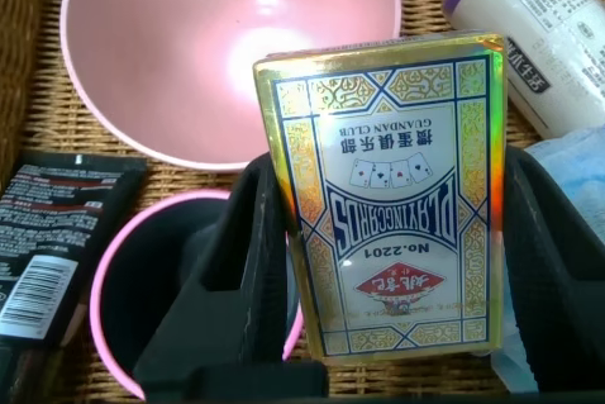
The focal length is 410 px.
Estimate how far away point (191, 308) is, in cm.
7.9
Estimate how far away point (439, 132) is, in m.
0.106
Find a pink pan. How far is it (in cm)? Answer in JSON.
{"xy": [147, 279], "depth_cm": 19.6}
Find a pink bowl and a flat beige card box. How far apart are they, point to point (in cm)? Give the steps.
Pink bowl: pixel (230, 36), depth ≈ 24.6 cm
Flat beige card box: pixel (387, 195), depth ≈ 11.2 cm
Gap across the image ≈ 12.2 cm
Depth gap = 24.6 - 11.2 = 13.4 cm
Distance = sqrt(gap across the image^2 + depth gap^2) = sqrt(12.2^2 + 13.4^2) = 18.1 cm
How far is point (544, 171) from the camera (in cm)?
10.8
